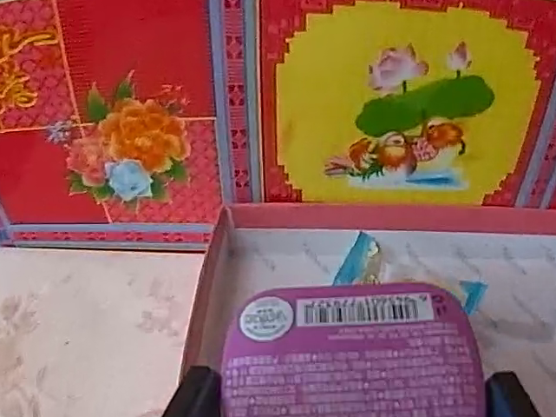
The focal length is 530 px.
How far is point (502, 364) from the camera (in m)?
0.232
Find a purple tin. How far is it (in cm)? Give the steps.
Pixel: (338, 383)
Edge pixels: (222, 391), (482, 378)
Span in the image = sqrt((482 - 222)**2 + (391 - 378)**2) = 260 px
Actual span ~ 5.6 cm
Depth = focal length * actual span / span in the image = 530 * 5.6 / 260 = 11.4 cm
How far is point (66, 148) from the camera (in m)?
0.224
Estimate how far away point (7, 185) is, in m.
0.236
